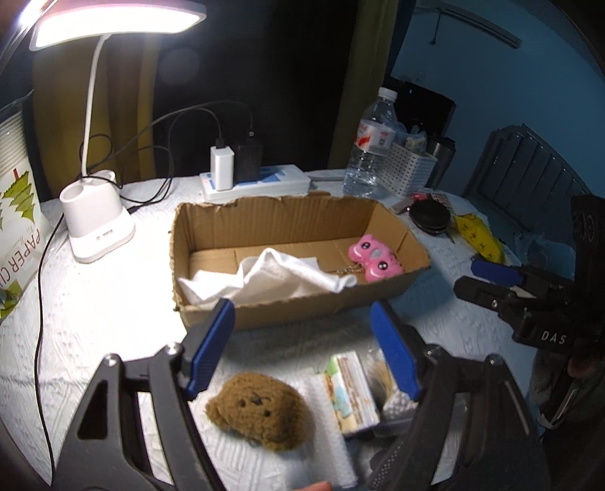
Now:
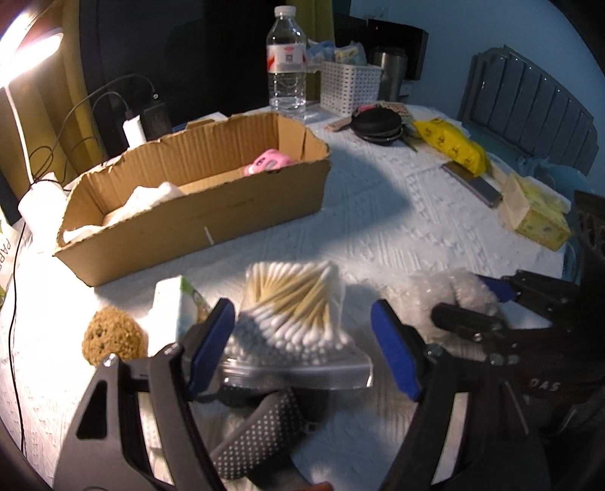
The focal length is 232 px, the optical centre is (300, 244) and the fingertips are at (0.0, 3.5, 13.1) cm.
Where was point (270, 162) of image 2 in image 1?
[375, 249]
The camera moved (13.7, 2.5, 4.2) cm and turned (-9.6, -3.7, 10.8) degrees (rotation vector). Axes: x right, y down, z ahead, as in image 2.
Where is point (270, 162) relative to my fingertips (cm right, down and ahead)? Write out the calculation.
Match in image 1: (375, 249)
Lens distortion: small
Corrected for the turn = (375, 249) rotated by (9.6, 3.7, -10.8) degrees = (389, 193)
Shift in x = 389 - 270 = 119 px
Pixels from centre = 389 - 300 = 89 px
Depth = (focal length * move right - pixels from centre * move ahead) / shift = (232 * 13.7 - 89 * 4.2) / 119 = (3178.4 - 373.8) / 119 = 2804.6 / 119 = 23.6 cm
Right of the camera: about -3.1 cm
Down from the camera: about -8.8 cm
Offset = (right, down, depth) - fingertips = (-3.1, -8.8, 23.6) - (0.0, 3.5, 13.1) = (-3.1, -12.3, 10.5) cm
Would the fingertips close on that exact spot? no
